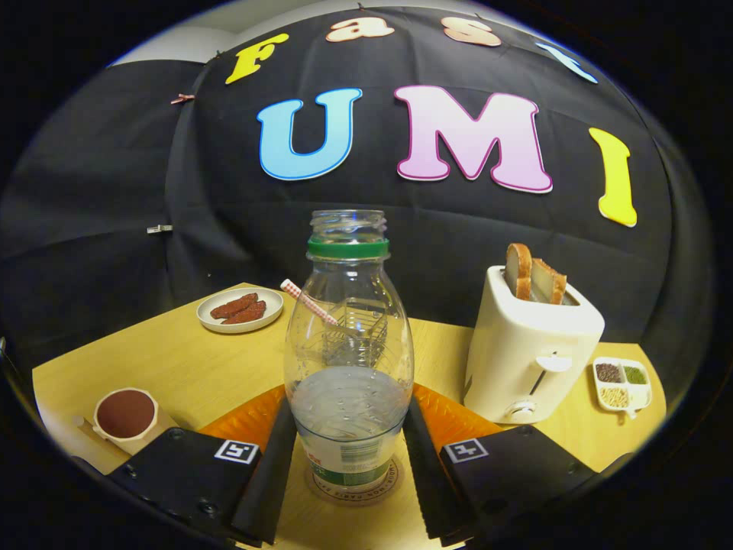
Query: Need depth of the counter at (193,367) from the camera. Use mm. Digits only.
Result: 333
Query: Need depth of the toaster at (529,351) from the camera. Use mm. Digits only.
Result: 172
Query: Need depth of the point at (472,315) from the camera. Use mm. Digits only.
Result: 539
